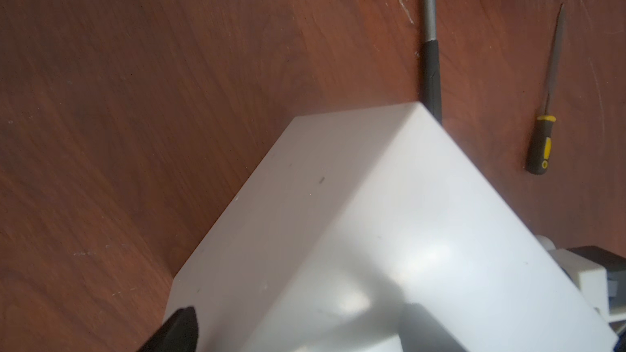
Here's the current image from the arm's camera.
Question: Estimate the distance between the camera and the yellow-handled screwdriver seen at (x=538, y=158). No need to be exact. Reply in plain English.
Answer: 0.31 m or so.

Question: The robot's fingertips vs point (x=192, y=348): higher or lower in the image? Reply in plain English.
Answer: In the image, the robot's fingertips appear higher than point (x=192, y=348).

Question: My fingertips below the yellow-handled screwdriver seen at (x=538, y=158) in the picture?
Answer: Yes.

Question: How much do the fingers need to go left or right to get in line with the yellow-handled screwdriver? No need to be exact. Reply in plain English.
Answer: 0.27 m to the right, roughly.

